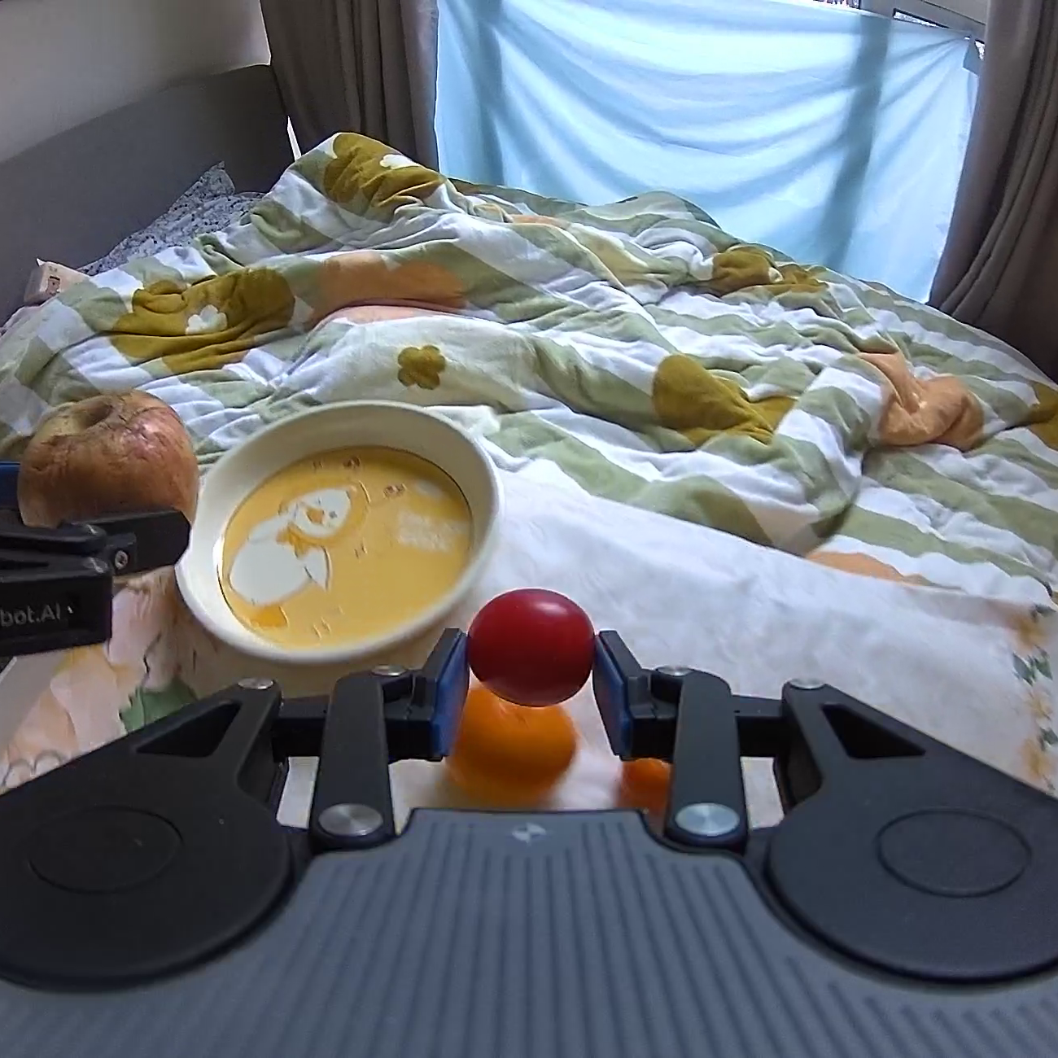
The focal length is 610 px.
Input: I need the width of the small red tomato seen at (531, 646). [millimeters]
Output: 28 millimeters
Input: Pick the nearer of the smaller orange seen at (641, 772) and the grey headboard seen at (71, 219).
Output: the smaller orange
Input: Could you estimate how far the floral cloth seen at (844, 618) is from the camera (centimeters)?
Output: 31.5 centimeters
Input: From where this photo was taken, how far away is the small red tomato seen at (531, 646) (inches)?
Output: 4.9 inches
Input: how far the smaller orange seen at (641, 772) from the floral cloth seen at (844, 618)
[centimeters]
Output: 16.5 centimeters
